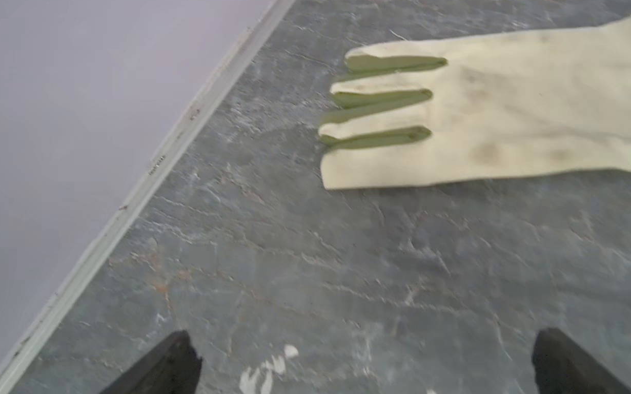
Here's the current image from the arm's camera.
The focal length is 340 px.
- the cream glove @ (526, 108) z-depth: 235 millimetres
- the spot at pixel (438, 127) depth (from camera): 243 millimetres
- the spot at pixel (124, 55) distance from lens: 307 millimetres
